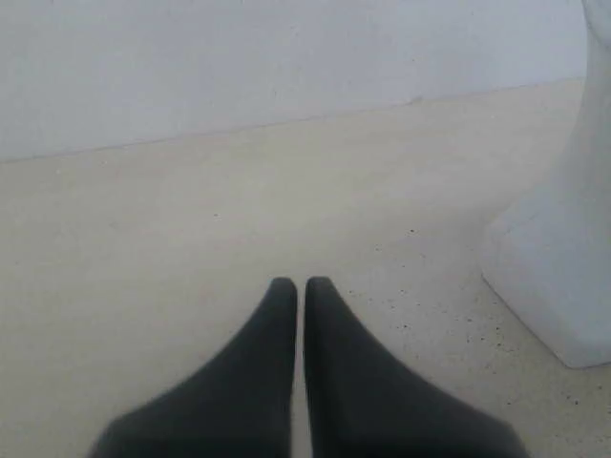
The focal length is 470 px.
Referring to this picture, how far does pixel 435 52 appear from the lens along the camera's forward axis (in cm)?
69.6

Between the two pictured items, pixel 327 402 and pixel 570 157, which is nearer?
pixel 327 402

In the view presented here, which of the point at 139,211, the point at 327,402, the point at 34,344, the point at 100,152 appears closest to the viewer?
the point at 327,402

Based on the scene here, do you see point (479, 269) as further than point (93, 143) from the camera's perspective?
No

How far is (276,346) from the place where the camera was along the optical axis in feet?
0.26

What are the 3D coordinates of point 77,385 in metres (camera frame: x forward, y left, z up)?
(0.332, 0.158, -0.125)

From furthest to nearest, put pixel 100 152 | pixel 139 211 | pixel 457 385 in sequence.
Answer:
pixel 100 152 > pixel 139 211 > pixel 457 385

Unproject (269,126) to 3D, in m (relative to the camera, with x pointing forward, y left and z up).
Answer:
(0.695, 0.050, 0.120)

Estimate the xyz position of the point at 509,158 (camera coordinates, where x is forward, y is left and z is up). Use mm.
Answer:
(566, -246, 59)

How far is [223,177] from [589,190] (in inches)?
15.24

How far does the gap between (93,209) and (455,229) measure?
1.276ft

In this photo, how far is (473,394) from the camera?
307mm

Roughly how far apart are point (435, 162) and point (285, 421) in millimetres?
534

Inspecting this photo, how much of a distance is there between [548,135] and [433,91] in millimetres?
186

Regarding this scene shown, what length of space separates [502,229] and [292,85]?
0.41 m

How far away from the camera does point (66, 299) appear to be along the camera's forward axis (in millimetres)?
407

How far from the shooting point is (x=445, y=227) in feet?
1.50

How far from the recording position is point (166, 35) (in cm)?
59.7

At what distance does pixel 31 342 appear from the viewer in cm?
36.9

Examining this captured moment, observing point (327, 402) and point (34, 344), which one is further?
point (34, 344)

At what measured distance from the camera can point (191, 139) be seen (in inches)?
26.34

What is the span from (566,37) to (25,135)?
799 mm

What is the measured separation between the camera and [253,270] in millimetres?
421
